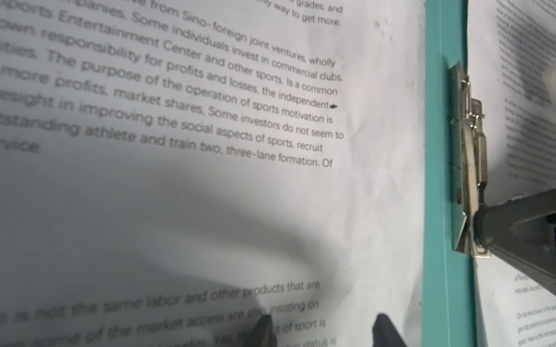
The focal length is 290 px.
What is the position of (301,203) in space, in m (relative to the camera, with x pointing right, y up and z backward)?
(0.010, -0.010, -0.109)

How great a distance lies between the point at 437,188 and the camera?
0.14 metres

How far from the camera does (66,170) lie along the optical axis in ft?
0.28

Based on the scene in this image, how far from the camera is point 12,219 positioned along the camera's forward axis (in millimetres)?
81

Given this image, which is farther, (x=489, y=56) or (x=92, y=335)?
(x=489, y=56)

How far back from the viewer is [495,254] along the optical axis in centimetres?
13.1

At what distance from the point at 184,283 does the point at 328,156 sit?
2.51 inches

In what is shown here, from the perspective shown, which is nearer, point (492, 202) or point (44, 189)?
point (44, 189)

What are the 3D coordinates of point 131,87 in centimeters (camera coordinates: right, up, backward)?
(-4.2, 2.4, -9.2)

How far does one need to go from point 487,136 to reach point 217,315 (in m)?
0.16

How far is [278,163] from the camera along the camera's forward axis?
10.7cm

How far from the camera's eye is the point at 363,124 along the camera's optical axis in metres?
0.12

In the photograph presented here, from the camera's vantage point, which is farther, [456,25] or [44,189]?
[456,25]

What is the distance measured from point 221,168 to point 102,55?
44mm

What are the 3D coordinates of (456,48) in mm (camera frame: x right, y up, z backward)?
(102, 67, -152)

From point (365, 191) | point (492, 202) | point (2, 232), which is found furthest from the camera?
point (492, 202)

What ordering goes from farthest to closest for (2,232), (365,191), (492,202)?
1. (492,202)
2. (365,191)
3. (2,232)

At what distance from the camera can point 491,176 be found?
0.15 meters

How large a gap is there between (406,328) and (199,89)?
121mm

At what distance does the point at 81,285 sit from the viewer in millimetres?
84

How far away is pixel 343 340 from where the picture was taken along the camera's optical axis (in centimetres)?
11.1

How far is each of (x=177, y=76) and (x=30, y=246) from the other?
55mm

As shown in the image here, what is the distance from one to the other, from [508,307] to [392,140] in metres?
0.11
